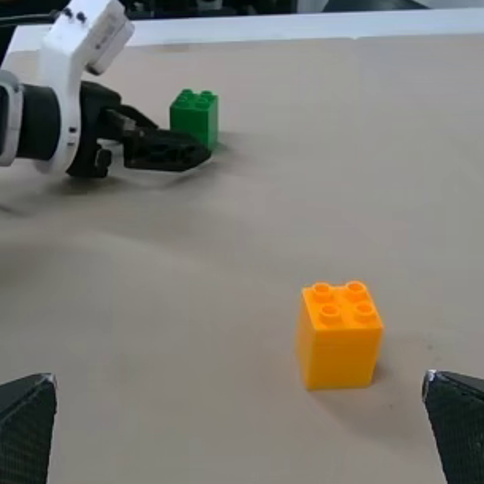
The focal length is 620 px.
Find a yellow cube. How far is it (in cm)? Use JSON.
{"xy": [338, 321], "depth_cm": 24.7}
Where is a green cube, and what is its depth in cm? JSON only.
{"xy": [194, 110], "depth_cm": 42.9}
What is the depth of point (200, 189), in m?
0.424
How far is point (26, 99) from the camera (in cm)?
37.5
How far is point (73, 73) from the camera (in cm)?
39.2
